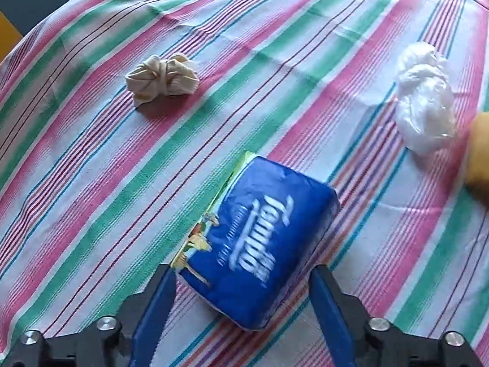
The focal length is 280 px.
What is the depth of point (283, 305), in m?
0.139
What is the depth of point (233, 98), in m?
0.194
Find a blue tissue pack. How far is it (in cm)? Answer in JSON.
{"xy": [246, 251], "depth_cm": 11.4}
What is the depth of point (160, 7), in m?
0.240
